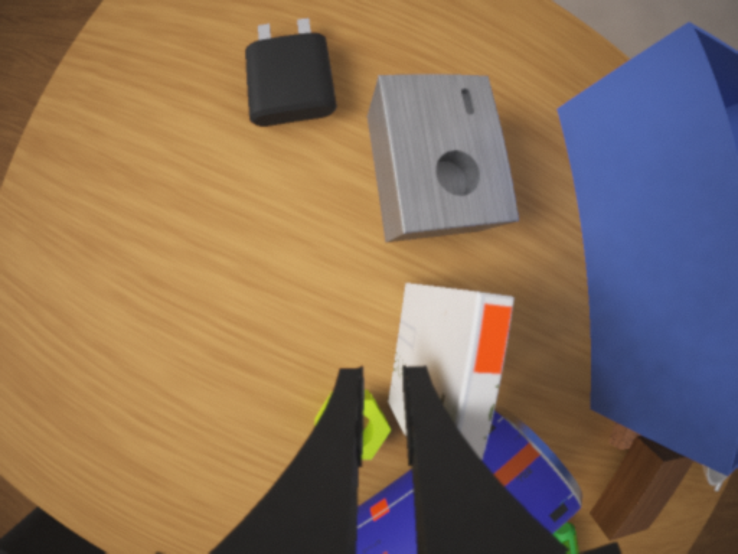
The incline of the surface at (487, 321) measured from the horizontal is 0 degrees.
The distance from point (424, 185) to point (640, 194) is 113 millimetres.
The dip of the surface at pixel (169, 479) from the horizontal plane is 0 degrees.
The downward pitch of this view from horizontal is 83 degrees.
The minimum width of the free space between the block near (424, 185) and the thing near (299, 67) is 16 millimetres.
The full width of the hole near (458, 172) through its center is 19 millimetres.
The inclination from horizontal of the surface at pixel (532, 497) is 23 degrees.
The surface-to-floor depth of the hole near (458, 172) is 16 millimetres.
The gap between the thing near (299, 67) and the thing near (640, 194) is 139 millimetres.
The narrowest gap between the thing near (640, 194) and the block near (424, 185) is 72 millimetres.
